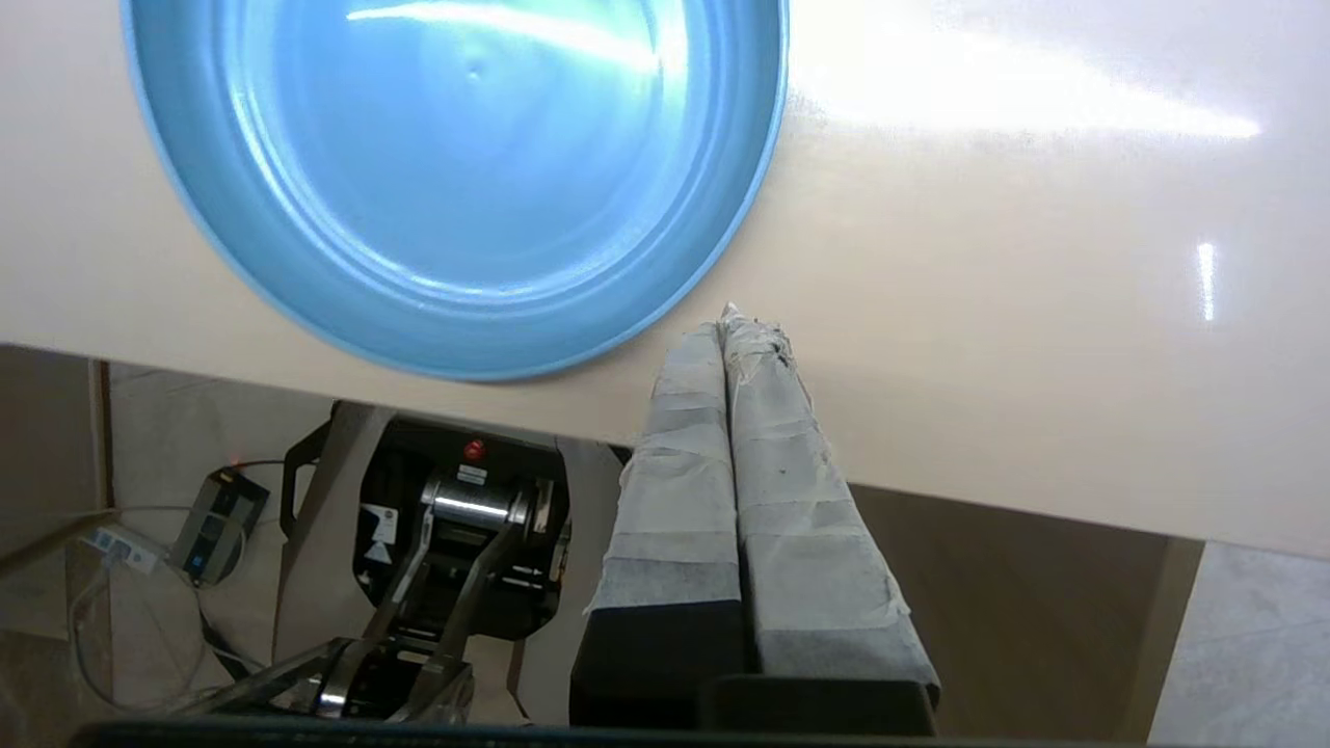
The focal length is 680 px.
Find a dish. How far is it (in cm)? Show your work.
Pixel: (457, 177)
Endpoints: (178, 190), (756, 190)
Size in the image = 756 - 178 = 578 px
Real size ≈ 18.2 cm
Depth = focal length · real size / size in the image = 680 · 18.2 / 578 = 21.4 cm
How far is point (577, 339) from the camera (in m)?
0.224
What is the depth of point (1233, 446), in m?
0.250
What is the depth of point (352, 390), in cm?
25.6
